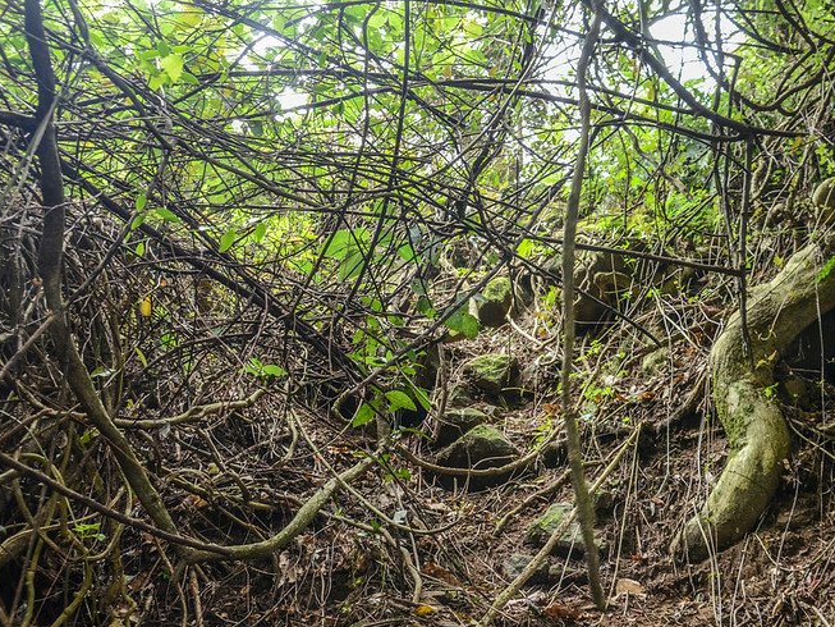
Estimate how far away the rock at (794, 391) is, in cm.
319.7
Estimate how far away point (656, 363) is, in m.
4.016
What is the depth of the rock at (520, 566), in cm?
324.6
